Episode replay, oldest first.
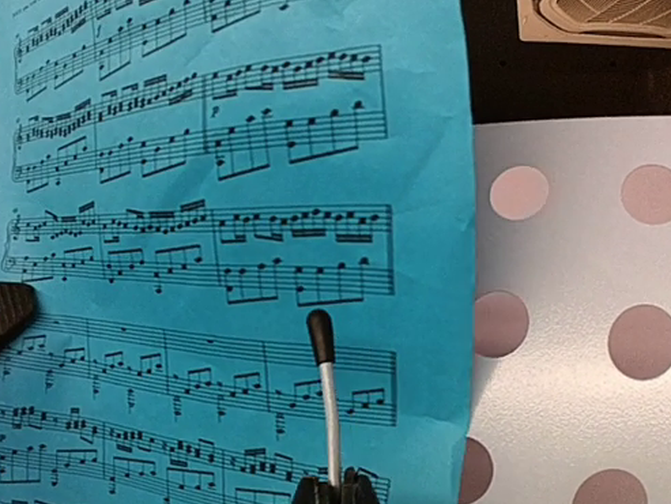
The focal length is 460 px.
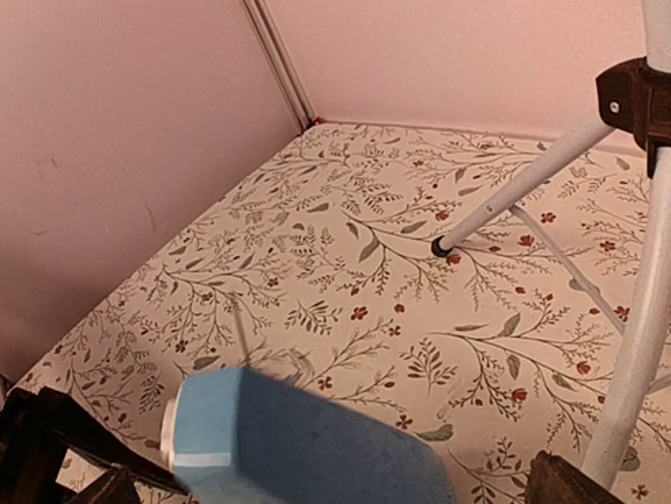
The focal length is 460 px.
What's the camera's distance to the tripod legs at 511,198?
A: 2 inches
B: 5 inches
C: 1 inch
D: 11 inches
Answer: D: 11 inches
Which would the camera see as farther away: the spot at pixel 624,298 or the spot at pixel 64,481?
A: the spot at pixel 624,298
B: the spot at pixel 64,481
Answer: B: the spot at pixel 64,481
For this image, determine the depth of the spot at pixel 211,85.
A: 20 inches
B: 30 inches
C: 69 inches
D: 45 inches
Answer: B: 30 inches
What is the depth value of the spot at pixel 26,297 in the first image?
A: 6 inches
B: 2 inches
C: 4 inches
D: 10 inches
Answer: A: 6 inches
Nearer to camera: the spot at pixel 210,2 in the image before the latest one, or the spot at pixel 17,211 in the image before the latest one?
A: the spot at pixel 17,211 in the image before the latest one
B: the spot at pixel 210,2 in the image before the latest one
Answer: B: the spot at pixel 210,2 in the image before the latest one
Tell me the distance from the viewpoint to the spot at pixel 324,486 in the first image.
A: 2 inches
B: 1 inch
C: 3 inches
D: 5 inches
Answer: C: 3 inches
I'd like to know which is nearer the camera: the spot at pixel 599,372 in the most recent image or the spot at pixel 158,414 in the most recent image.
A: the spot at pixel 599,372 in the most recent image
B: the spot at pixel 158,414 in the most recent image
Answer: A: the spot at pixel 599,372 in the most recent image
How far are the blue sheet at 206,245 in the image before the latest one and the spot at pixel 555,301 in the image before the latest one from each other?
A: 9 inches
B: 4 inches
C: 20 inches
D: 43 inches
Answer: B: 4 inches
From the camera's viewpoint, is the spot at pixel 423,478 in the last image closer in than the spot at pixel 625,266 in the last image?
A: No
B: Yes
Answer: B: Yes
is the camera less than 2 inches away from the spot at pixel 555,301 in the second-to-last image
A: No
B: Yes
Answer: A: No
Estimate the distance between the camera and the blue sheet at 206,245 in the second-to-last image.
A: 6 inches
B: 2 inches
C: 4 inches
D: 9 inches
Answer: A: 6 inches
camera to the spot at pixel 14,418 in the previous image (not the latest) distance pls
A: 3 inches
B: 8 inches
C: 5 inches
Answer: C: 5 inches
